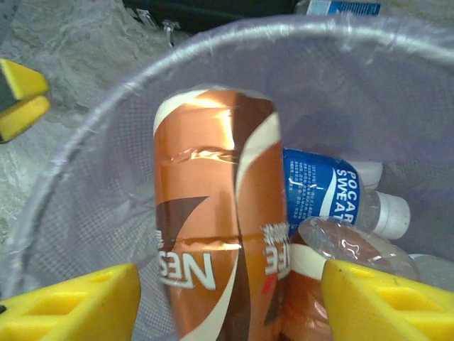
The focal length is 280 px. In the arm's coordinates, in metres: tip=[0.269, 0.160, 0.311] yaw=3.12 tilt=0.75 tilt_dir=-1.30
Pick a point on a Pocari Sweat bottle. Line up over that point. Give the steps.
Pocari Sweat bottle: pixel (319, 192)
Where the gripper would land: (234, 274)
Gap right in the picture ≈ 0.034 m
Gap up in the picture ≈ 0.040 m
Picture right, in the arm's axes = (cos(yaw), sin(yaw)) = (cos(3.12), sin(3.12)) = (-1.000, 0.022)
Picture up, in the arm's axes = (-sin(yaw), cos(yaw)) = (-0.022, -1.000)
Move = gap right × picture right + gap up × picture up = 0.034 × (-1.000, 0.022) + 0.040 × (-0.022, -1.000) = (-0.035, -0.039) m
New position = tip + move = (0.269, 0.160) + (-0.035, -0.039) = (0.234, 0.121) m
Distance to move = √((-0.035)² + (-0.039)²) = 0.052 m
Lined up before the move (within 0.02 m)? 0.052 ≥ 0.02, so no
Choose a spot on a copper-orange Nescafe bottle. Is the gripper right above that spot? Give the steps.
Copper-orange Nescafe bottle: pixel (213, 213)
Where the gripper would land: (234, 274)
Gap right in the picture ≈ -0.006 m
Gap up in the picture ≈ 0.022 m
Picture right, in the arm's axes = (cos(yaw), sin(yaw)) = (cos(3.12), sin(3.12)) = (-1.000, 0.022)
Picture up, in the arm's axes = (-sin(yaw), cos(yaw)) = (-0.022, -1.000)
Move = gap right × picture right + gap up × picture up = -0.006 × (-1.000, 0.022) + 0.022 × (-0.022, -1.000) = (0.006, -0.022) m
New position = tip + move = (0.269, 0.160) + (0.006, -0.022) = (0.275, 0.138) m
Distance to move = √(0.006² + (-0.022)²) = 0.023 m
Lined up (within 0.02 m)? 0.023 ≥ 0.02, so no
